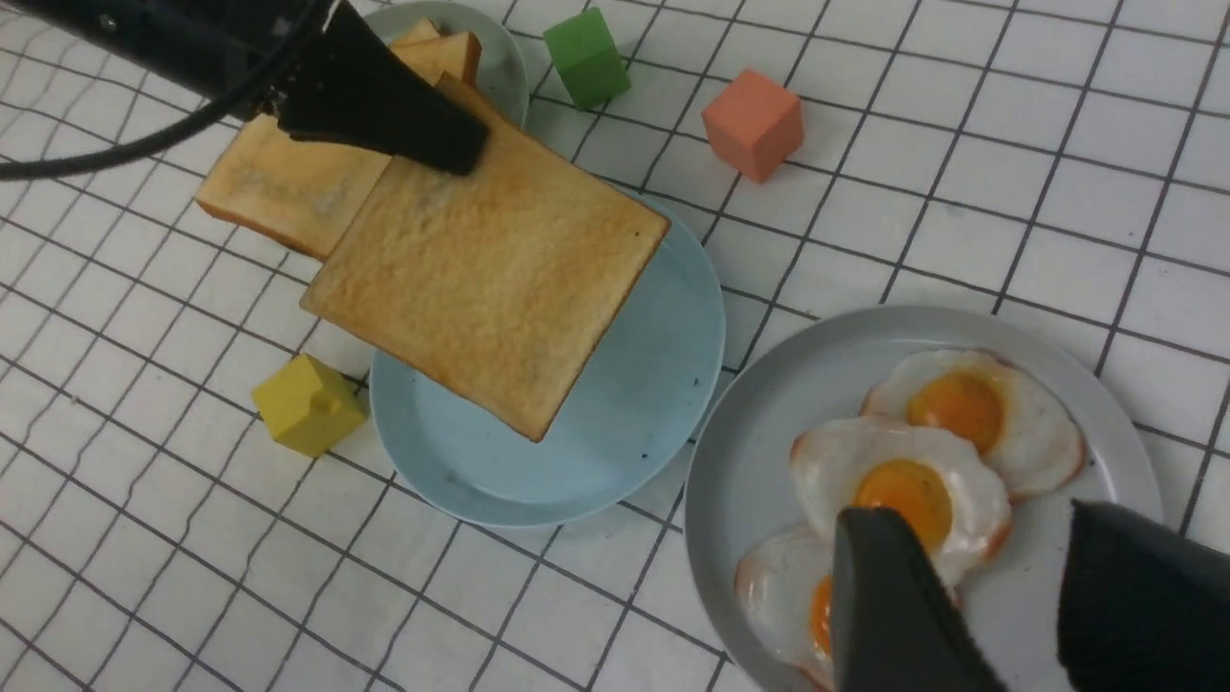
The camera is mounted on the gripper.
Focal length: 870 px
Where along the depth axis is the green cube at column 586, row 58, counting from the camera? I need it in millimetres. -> 484
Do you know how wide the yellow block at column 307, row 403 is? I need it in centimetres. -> 5.1
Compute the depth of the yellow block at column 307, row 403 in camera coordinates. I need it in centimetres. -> 44.2
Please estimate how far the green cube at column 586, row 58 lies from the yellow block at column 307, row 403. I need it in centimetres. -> 23.9
